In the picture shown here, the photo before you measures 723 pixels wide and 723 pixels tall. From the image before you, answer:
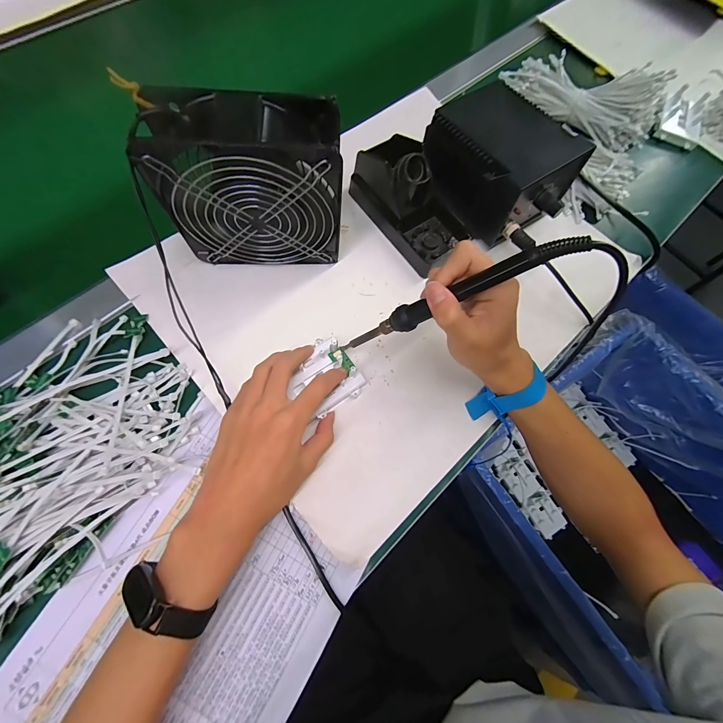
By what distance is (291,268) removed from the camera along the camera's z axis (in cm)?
37.8

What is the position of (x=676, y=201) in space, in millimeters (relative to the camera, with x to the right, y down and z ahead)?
(456, -232, 479)

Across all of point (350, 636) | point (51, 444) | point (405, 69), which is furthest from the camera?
point (405, 69)

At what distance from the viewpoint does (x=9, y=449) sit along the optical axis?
10.79 inches

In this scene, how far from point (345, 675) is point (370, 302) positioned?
0.46 meters

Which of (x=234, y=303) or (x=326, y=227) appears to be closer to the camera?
(x=326, y=227)

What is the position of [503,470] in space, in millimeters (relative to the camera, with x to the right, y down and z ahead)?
(289, 221, 671)

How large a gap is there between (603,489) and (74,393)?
1.663ft

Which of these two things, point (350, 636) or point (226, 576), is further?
point (350, 636)

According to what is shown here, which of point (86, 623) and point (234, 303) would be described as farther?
point (234, 303)

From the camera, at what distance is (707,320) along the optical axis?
2.818 feet

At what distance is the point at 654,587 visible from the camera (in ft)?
0.97

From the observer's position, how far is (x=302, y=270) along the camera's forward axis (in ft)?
1.24

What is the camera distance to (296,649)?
26.3 centimetres

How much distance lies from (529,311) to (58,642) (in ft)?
1.77

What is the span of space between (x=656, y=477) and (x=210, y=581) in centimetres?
83.9

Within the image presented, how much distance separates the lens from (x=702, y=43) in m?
0.52

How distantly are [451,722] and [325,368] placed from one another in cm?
37.2

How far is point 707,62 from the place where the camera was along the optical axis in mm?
507

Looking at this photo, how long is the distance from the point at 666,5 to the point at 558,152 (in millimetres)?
507

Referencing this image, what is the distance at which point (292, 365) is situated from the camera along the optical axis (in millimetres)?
292

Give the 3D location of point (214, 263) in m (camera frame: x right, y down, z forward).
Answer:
(-0.160, -0.107, 0.360)

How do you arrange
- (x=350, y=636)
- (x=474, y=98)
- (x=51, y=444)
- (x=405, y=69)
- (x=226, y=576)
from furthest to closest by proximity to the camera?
(x=405, y=69) > (x=350, y=636) > (x=474, y=98) > (x=51, y=444) > (x=226, y=576)
